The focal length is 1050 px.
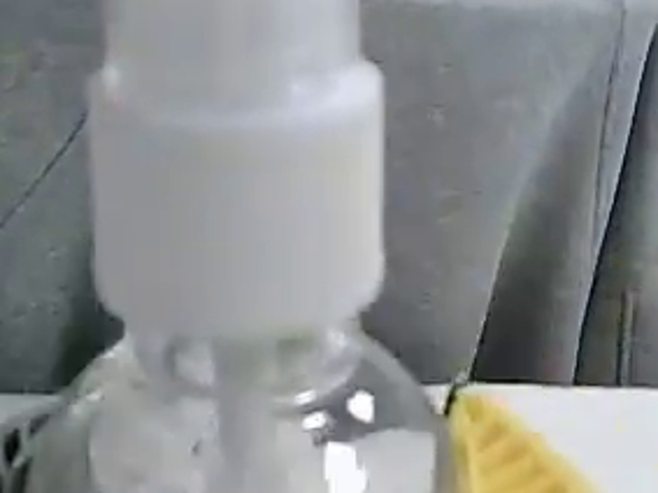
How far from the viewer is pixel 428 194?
19.33 inches

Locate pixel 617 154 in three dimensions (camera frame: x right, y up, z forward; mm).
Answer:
(137, 44, 520)

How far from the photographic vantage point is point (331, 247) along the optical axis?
0.09 m

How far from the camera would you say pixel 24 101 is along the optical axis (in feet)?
1.42

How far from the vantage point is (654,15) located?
0.50 metres

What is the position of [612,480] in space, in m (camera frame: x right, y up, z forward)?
(0.122, -0.101, 0.478)

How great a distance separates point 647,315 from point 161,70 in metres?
0.51

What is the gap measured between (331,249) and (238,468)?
0.02 meters

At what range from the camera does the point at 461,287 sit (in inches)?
20.32

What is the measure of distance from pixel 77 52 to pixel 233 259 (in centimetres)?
36.9

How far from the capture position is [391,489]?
0.312 ft

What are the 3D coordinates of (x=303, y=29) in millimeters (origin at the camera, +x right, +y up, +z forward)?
(-2, 17, 81)

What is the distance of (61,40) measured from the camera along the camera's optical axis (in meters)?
0.43

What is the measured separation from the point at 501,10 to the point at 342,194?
1.346ft

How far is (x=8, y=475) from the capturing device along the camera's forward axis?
102 millimetres

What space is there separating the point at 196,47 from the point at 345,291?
0.02 metres

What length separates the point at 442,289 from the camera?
1.684ft
